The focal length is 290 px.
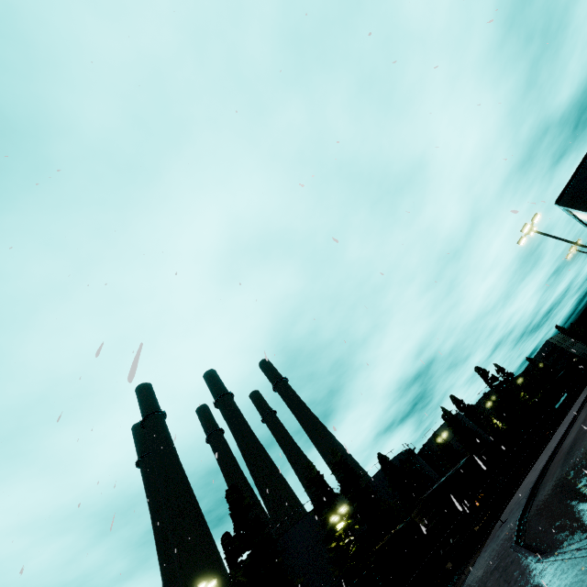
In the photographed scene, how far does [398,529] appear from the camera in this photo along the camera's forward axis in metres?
28.1

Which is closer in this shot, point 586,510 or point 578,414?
point 586,510

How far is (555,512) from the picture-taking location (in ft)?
48.1

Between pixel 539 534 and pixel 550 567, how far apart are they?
699cm

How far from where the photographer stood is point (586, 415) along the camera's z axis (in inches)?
1185

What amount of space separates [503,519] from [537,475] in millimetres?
5039

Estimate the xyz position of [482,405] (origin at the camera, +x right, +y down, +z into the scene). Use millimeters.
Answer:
(49366, 29285, 76500)

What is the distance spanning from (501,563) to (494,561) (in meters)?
2.08

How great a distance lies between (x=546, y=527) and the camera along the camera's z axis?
46.2ft

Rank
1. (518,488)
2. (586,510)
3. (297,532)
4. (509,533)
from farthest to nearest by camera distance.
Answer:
(297,532) → (518,488) → (509,533) → (586,510)

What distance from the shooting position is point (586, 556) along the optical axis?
7715 mm

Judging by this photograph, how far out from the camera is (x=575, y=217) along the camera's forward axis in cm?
2070

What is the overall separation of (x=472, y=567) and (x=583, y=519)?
15.1m

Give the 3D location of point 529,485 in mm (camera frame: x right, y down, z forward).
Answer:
(20444, 16633, 25406)

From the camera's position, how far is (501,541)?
18891 mm

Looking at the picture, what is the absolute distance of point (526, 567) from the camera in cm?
1121

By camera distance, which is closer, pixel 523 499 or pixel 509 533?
pixel 509 533

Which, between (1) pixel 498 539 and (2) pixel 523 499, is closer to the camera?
(1) pixel 498 539

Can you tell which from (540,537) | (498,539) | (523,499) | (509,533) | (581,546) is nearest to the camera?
(581,546)

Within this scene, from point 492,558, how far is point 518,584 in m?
9.44

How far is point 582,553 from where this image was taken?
26.1 feet

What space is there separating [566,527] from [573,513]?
38.2 inches

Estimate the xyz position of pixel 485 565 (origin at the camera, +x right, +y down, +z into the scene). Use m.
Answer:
(11.57, 16.37, 17.67)
